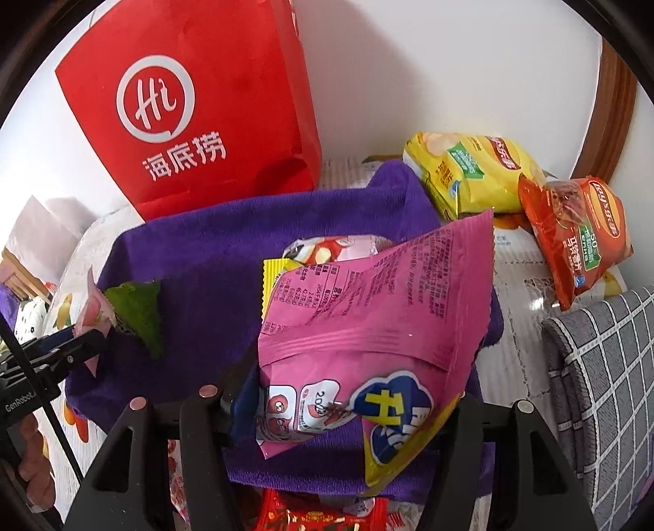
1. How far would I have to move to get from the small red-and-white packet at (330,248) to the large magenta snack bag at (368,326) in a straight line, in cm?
approximately 7.1 centimeters
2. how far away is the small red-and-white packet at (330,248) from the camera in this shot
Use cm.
approximately 13.7 centimeters
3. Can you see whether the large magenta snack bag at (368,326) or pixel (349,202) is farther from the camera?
pixel (349,202)
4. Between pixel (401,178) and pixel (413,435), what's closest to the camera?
pixel (413,435)
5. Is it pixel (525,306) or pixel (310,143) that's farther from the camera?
pixel (310,143)
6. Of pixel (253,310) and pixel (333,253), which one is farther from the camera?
pixel (253,310)
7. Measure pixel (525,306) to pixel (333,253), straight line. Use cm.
approximately 16.5 centimeters
